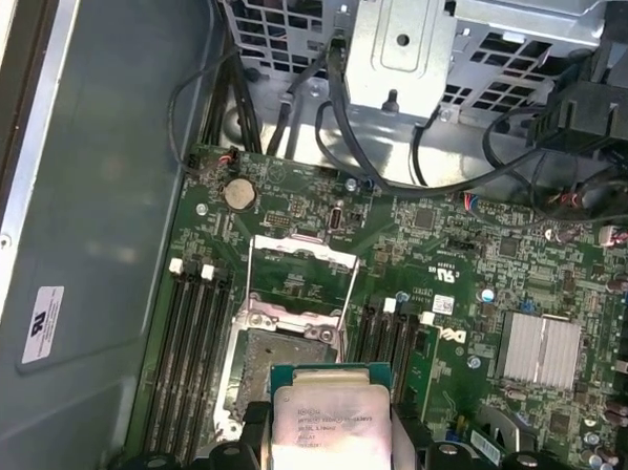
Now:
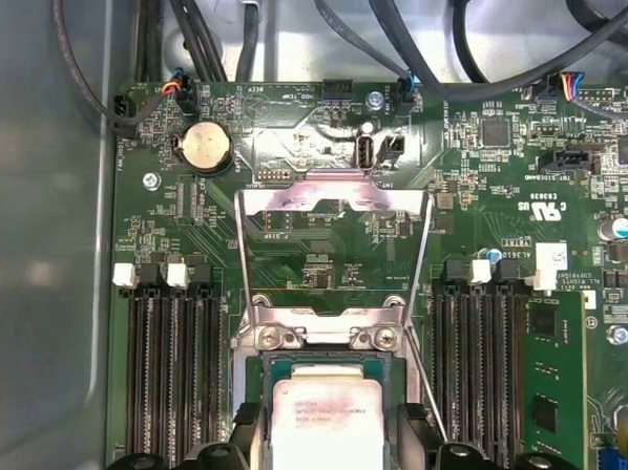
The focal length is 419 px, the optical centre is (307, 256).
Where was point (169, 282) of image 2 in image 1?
[202, 275]
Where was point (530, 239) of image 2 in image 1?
[432, 291]
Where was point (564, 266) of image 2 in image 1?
[449, 312]
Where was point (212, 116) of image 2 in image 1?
[247, 175]
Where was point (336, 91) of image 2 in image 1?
[327, 175]
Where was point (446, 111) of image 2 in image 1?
[395, 199]
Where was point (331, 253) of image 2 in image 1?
[304, 275]
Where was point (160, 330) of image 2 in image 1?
[189, 303]
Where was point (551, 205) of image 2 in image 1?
[450, 272]
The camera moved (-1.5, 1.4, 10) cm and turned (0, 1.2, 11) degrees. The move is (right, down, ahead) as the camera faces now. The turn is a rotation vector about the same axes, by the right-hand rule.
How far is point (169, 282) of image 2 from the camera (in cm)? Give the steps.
Same point in image 1: (202, 275)
Lens distortion: small
Corrected for the turn = (202, 275) rotated by (0, -1.2, -11) degrees = (198, 296)
Shift in x = 198 − 169 = 29 px
Pixels from centre = 198 − 307 = -109 px
Depth = (focal length × move right − pixels from centre × move ahead) / shift = (419 × (-1.5) − (-109) × 10) / 29 = (-628.5 − (-1090)) / 29 = 461.5 / 29 = 15.9 cm
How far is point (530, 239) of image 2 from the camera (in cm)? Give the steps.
Same point in image 1: (432, 291)
Lens distortion: small
Corrected for the turn = (432, 291) rotated by (0, -1.2, -11) degrees = (427, 267)
Shift in x = 427 − 530 = -103 px
Pixels from centre = 427 − 307 = 120 px
Depth = (focal length × move right − pixels from centre × move ahead) / shift = (419 × (-1.5) − 120 × 10) / (-103) = (-628.5 − 1200) / (-103) = -1828.5 / (-103) = 17.8 cm
